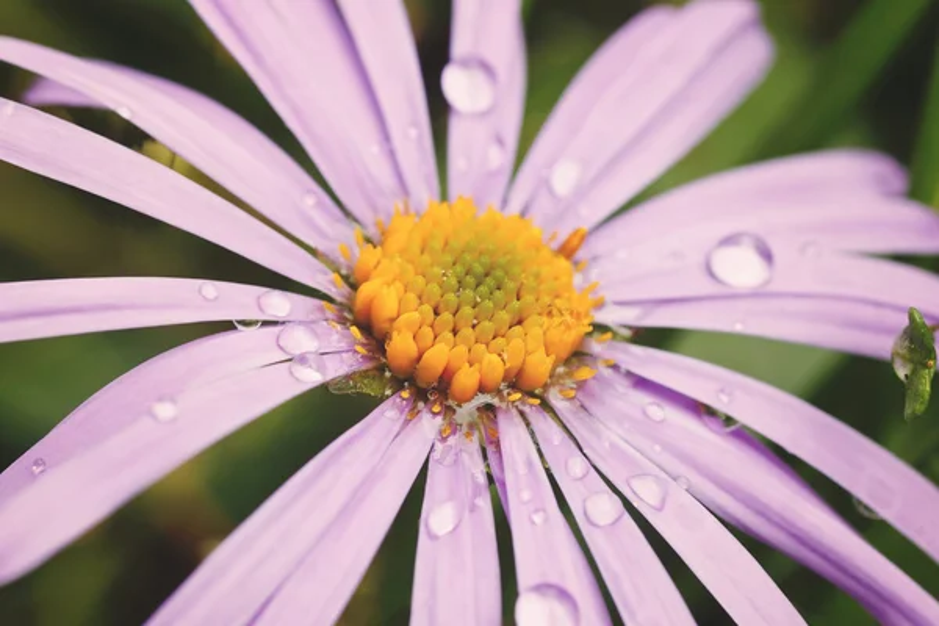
Which sits in front relative to the camera, the purple petal located at column 755, row 194 or the point at column 125, row 460? Reply in plain English. I'd say the point at column 125, row 460.
What depth does the camera see the yellow flower center located at column 471, row 299 at? Reply in plain English. Its depth is about 2.7 inches.
What's the camera depth reading for the point at column 777, row 531? Reply in plain English. That's 2.5 inches.
Where along the depth axis is the small water bead located at column 742, row 262, counting from the camera? Reply in plain English. Roughly 3.0 inches from the viewpoint.
Distance of the point at column 700, row 449 from camera < 1 inch? Return a boolean. False
camera to the point at column 30, row 302 distance pls
Reply in plain English. 2.3 inches, roughly.
